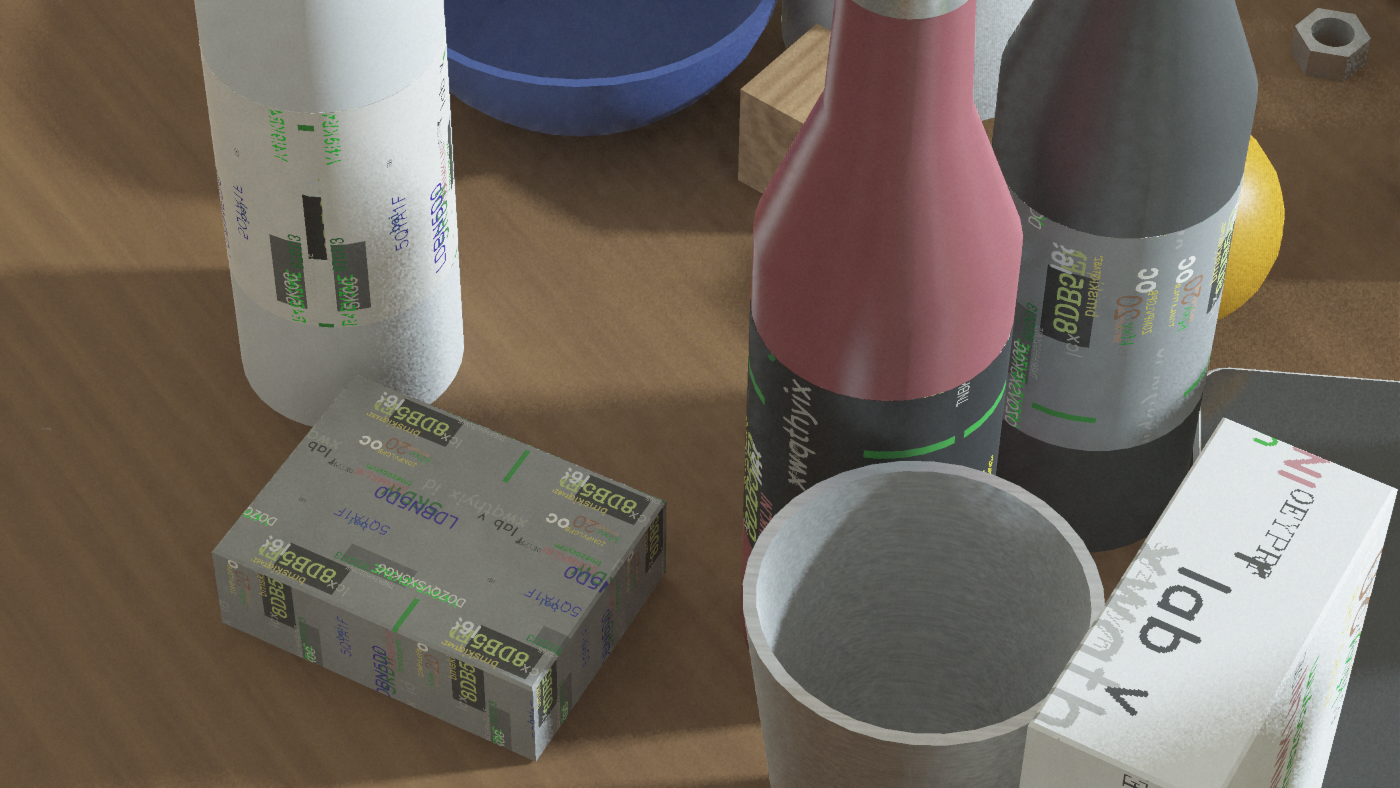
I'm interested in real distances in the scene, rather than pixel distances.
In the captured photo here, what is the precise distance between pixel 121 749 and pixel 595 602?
0.398 feet

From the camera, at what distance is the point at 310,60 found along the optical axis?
2.589ft

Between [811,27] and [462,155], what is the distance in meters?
0.107

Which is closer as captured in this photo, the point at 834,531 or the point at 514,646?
the point at 834,531

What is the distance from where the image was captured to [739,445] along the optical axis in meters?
0.885

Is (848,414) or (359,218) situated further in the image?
(359,218)

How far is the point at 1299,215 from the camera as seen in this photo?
3.102ft

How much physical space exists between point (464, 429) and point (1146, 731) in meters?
0.274

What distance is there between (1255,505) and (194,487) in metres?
0.323

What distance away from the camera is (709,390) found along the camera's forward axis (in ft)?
2.947

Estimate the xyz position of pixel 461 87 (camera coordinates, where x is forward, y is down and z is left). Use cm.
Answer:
(92.8, -8.5, 6.6)

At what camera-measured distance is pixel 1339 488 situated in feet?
2.168

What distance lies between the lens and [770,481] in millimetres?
782

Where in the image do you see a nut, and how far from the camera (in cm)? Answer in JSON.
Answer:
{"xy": [1332, 33], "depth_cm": 99.1}

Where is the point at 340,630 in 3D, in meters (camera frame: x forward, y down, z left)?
(0.818, 0.058, 0.088)

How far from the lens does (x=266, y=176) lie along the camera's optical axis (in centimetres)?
82.2

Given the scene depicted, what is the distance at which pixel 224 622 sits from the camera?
0.842m

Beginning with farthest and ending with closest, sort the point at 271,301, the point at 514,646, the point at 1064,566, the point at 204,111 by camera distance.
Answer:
the point at 204,111, the point at 271,301, the point at 514,646, the point at 1064,566
